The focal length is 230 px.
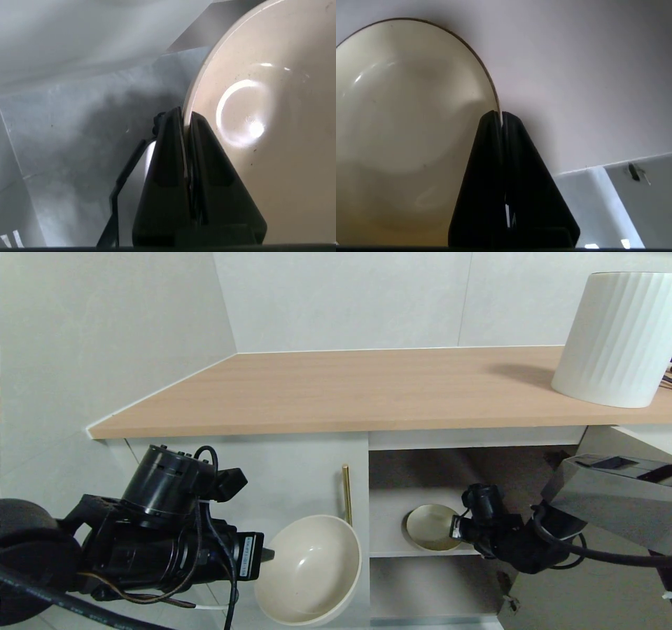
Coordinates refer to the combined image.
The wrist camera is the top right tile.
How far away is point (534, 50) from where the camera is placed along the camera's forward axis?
0.17 m

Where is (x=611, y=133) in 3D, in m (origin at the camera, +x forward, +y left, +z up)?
(0.159, -0.071, -0.005)

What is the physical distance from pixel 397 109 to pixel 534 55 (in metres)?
0.11

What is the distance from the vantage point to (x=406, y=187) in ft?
0.55

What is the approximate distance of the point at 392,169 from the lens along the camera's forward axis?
0.17m

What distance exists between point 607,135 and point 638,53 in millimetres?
61

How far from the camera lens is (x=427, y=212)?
0.16 m

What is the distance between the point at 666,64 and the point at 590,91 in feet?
0.17

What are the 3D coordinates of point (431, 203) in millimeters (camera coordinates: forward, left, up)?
(163, 53, -57)

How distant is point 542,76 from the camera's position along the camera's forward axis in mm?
171

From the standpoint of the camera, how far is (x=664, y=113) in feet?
0.52

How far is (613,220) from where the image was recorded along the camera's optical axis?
0.50 meters

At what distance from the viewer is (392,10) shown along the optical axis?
0.20m

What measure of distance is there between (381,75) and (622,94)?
0.17 m

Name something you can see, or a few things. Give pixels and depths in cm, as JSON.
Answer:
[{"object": "plate", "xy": [393, 126], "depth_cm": 16.7}]
